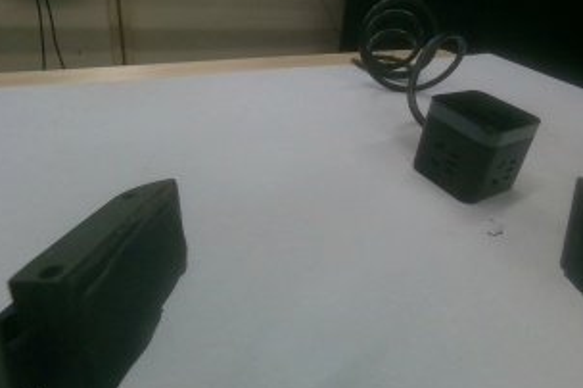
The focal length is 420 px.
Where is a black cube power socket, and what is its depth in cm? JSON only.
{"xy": [480, 131], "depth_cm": 26.2}
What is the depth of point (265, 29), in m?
1.679
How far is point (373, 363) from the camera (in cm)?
17.0
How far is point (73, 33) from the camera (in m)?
1.253
